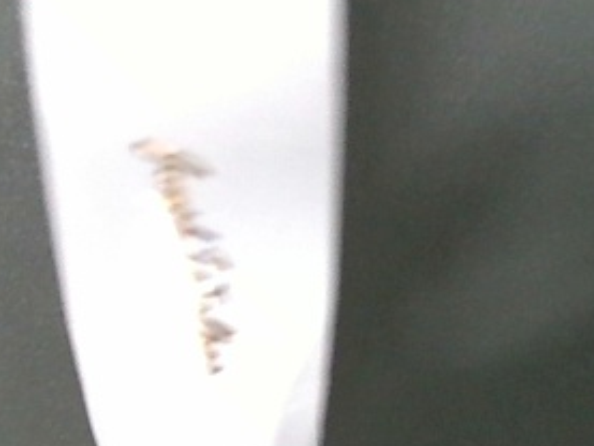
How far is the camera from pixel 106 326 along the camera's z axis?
0.113m

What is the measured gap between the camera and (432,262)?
0.636 ft

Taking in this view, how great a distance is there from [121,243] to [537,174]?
114mm

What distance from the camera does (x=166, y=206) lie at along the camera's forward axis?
10.7cm

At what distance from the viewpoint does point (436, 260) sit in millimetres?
194

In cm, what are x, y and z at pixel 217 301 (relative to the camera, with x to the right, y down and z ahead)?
(-1.1, 1.0, 11.1)

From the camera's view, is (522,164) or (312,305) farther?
(522,164)

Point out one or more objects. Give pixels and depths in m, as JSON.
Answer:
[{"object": "box", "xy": [189, 200], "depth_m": 0.107}]

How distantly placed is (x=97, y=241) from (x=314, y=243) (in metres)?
0.029

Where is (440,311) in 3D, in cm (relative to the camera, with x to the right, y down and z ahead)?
(3.4, 2.1, 19.6)

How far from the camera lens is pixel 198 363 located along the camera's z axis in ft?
0.371

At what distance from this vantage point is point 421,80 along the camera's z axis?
0.187 metres

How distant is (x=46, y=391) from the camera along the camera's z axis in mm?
200

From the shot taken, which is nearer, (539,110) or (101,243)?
(101,243)

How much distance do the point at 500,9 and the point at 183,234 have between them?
0.108 meters

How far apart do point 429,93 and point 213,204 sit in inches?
3.68

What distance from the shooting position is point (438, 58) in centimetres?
18.6
